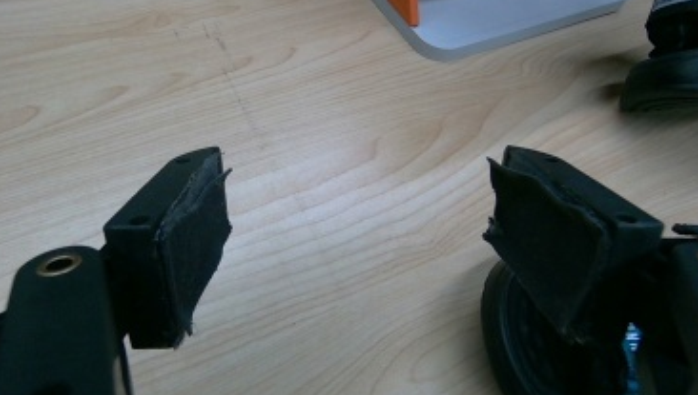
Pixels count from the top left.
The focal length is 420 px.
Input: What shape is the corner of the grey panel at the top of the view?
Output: Rounded
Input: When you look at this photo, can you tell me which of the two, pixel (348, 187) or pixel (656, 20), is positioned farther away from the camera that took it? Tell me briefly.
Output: pixel (656, 20)
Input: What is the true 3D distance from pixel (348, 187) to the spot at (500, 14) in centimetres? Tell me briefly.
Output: Roughly 22.1 cm.
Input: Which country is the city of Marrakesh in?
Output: Morocco
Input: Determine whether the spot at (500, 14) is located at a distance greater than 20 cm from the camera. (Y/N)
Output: Y
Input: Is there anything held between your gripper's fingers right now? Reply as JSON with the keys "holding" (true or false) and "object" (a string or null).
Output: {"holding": false, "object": null}
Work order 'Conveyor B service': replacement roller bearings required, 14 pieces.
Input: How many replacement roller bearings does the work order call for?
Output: The work order calls for 14 pieces.
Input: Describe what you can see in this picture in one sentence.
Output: Two black gripper fingers are spread apart over a light wood-grain surface, with a grey panel with an orange piece on it at the top and dark rounded objects on the right.
